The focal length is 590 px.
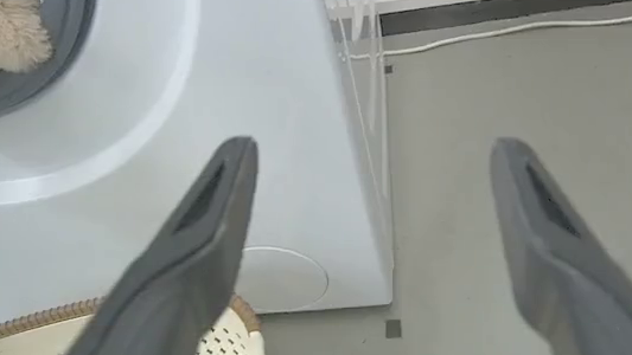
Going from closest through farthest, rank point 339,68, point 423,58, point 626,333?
point 626,333
point 339,68
point 423,58

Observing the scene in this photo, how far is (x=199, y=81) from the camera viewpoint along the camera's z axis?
1.369 ft

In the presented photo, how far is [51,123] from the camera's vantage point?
1.579ft

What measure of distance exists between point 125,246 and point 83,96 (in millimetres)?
158

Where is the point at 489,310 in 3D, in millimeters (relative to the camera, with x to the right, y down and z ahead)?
(184, 141, 611)

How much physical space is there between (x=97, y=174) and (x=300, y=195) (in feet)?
0.55

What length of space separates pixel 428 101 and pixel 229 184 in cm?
76.5

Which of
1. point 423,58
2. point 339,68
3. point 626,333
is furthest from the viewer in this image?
point 423,58

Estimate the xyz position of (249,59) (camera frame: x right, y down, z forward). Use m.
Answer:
(-0.046, -0.083, 0.402)

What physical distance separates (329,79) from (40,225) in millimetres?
308

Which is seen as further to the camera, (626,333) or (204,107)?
(204,107)

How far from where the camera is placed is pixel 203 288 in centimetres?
9.2

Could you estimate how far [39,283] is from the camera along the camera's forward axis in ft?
1.99

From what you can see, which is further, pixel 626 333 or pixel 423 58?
pixel 423 58

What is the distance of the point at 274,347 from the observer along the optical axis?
25.02 inches

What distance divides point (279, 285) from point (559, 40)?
58.3 cm

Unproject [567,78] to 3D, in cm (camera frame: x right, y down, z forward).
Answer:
(36.0, -14.6, 80.5)

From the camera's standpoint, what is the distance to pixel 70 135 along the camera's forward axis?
48.5cm

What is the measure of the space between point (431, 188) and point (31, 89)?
0.46m

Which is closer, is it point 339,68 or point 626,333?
point 626,333

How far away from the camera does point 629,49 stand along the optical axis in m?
0.81

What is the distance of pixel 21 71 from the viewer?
42.7 centimetres

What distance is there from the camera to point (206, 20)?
384 millimetres
